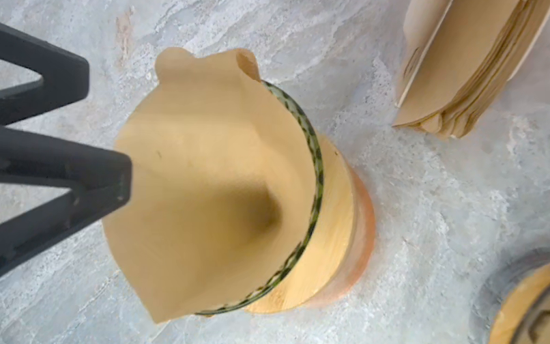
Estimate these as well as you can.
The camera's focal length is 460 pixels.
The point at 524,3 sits two hundred twenty-three millimetres from the camera.
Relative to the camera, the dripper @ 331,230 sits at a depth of two hundred thirty-five millimetres.
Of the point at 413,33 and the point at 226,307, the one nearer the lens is the point at 226,307.
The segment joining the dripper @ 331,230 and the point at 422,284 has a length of one hundred thirteen millimetres.
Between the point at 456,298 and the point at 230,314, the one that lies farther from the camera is the point at 230,314.
